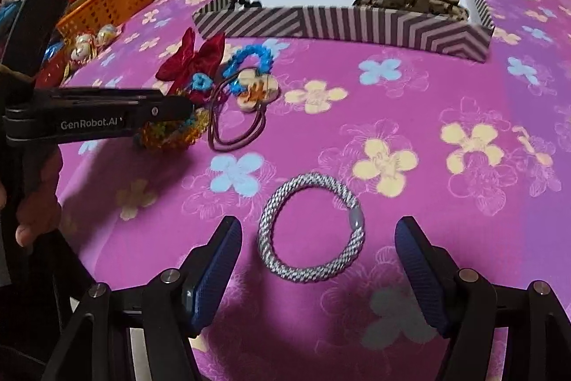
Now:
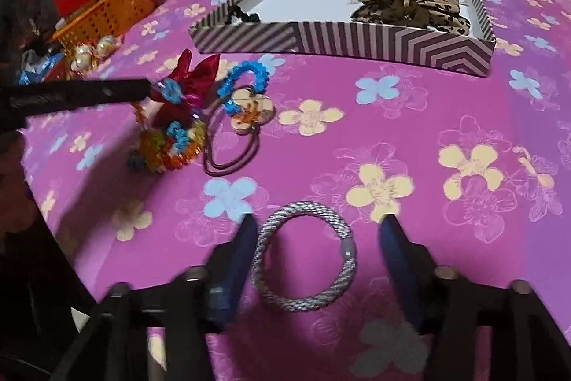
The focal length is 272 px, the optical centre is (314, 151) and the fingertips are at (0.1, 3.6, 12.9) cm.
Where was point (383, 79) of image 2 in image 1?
[385, 61]
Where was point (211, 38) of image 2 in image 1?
[215, 23]
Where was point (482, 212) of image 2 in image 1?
[484, 185]
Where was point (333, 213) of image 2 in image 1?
[340, 185]
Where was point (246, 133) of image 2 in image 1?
[252, 111]
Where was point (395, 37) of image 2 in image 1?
[397, 22]
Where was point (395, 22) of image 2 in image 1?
[397, 9]
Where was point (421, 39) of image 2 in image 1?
[422, 24]
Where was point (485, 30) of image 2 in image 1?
[483, 18]
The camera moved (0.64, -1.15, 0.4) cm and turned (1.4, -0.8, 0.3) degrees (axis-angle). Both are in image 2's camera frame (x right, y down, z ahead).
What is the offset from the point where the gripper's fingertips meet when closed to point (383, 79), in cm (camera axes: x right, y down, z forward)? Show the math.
Match in image 1: (385, 61)
Lens distortion: too large to triangulate
Depth by eye ≈ 21.8 cm
Right of the camera ≈ 5.8 cm
Down from the camera ≈ -6.1 cm
From the fingertips = (right, down, depth) − fingertips = (5.8, -6.1, 21.8) − (0.1, 3.6, 12.9) = (5.7, -9.7, 8.9) cm
Between the fingers? no
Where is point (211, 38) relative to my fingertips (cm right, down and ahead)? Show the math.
Match in image 1: (215, 23)
Lens distortion: too large to triangulate
Depth by eye ≈ 28.1 cm
Right of the camera ≈ -11.9 cm
Down from the camera ≈ -13.2 cm
From the fingertips = (right, down, depth) − fingertips = (-11.9, -13.2, 28.1) − (0.1, 3.6, 12.9) = (-12.0, -16.8, 15.2) cm
Between the fingers? no
